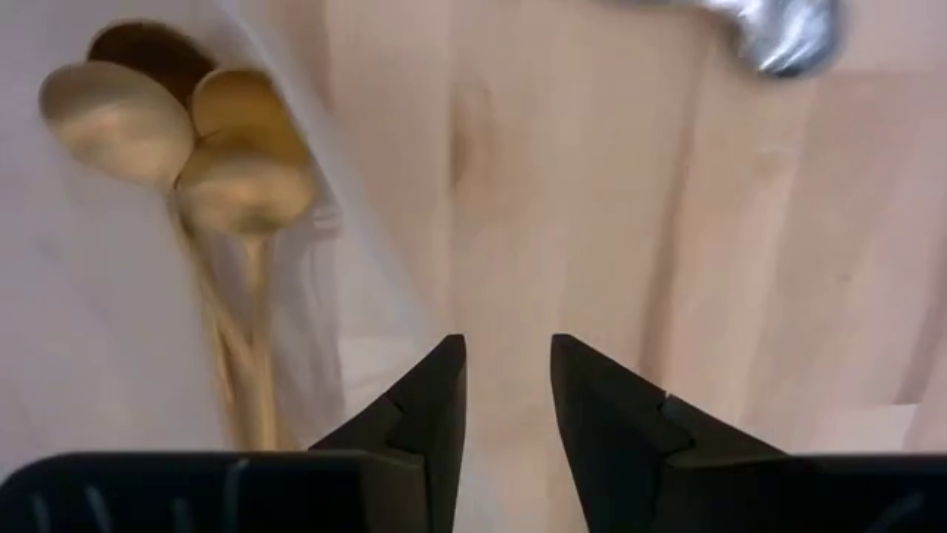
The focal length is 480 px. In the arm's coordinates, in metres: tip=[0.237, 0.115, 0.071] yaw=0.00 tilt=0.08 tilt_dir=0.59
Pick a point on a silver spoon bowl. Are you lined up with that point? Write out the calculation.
Silver spoon bowl: pixel (777, 36)
Spot straight below the gripper: (482, 249)
Error right in the picture ≈ 0.103 m
Error up in the picture ≈ 0.079 m
Picture right, in the arm's axes = (cos(yaw), sin(yaw)) = (cos(0.00), sin(0.00)) = (1.000, 0.000)
Picture up, in the arm's axes = (-sin(yaw), cos(yaw)) = (0.000, 1.000)
Move = error right × picture right + error up × picture up = 0.103 × (1.000, 0.000) + 0.079 × (0.000, 1.000) = (0.103, 0.079) m
New position = tip + move = (0.237, 0.115) + (0.103, 0.079) = (0.340, 0.194) m
Distance to move = √(0.103² + 0.079²) = 0.130 m
Lined up (within 0.02 m)? 0.130 ≥ 0.02, so no
